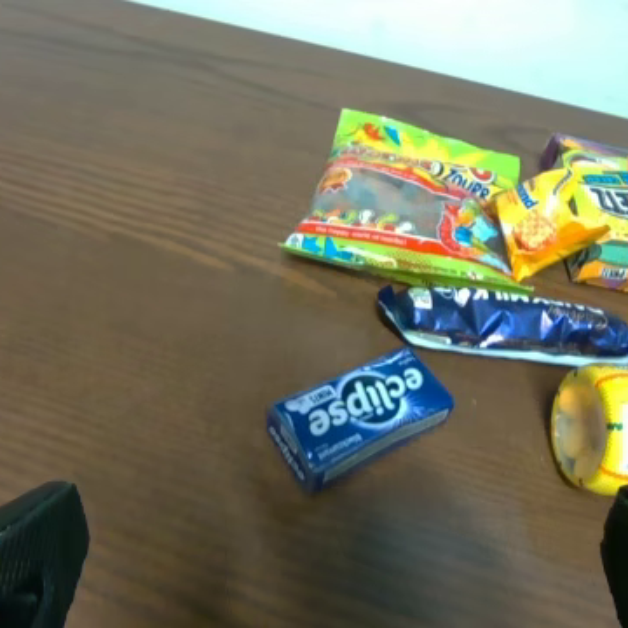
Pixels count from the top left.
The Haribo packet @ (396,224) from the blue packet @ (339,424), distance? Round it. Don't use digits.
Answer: fourteen centimetres
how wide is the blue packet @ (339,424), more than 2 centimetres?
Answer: yes
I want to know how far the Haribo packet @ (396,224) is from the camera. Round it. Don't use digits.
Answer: thirty-four centimetres
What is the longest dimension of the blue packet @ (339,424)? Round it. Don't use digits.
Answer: eight centimetres
